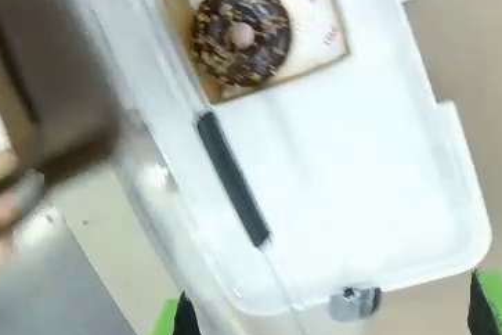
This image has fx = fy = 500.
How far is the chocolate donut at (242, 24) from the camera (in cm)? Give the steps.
Actual span ≈ 8.6 cm
Edges: (192, 34), (291, 34)
Apparent span = 291 − 192 = 99 px
Depth = focal length × actual span ÷ apparent span = 500 × 8.6 ÷ 99 = 43.4 cm
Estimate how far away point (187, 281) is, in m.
0.54
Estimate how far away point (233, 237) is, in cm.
50.2
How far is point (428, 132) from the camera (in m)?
0.45
